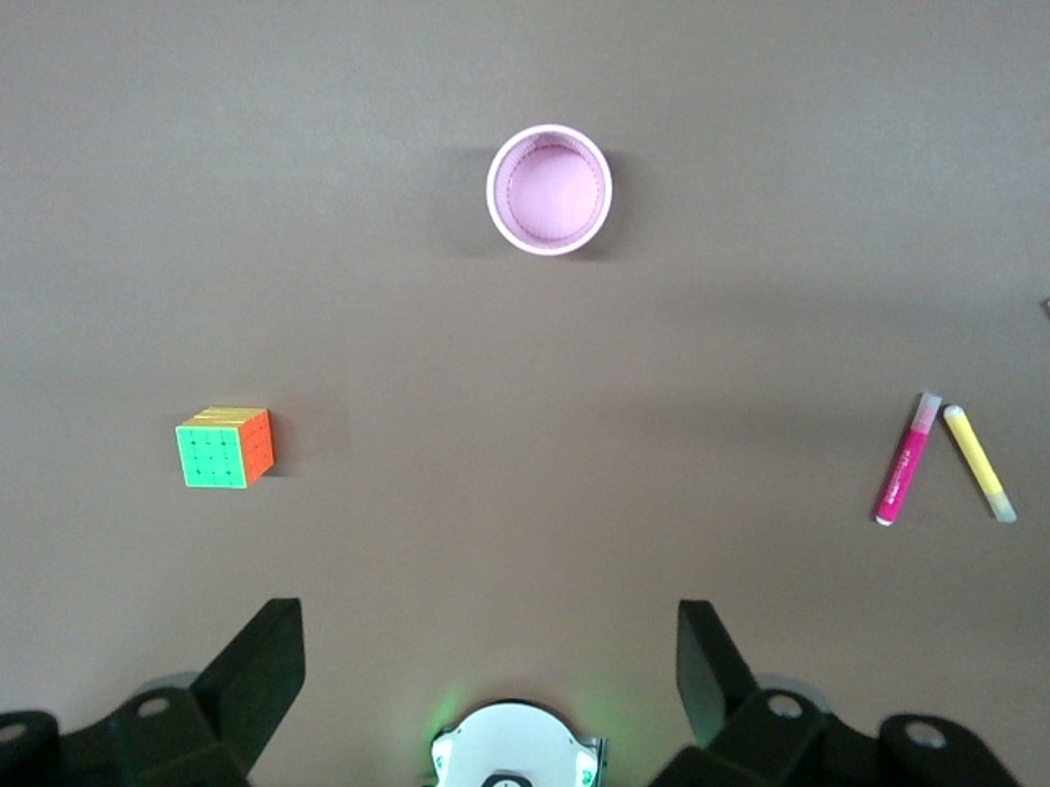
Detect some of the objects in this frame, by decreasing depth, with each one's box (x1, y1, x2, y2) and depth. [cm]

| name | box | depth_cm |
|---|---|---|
| pink marker | [876, 392, 942, 526] | 58.5 |
| rubik's cube | [176, 407, 274, 489] | 57.3 |
| yellow marker | [943, 405, 1017, 523] | 57.2 |
| pink round bowl | [487, 125, 612, 256] | 53.8 |

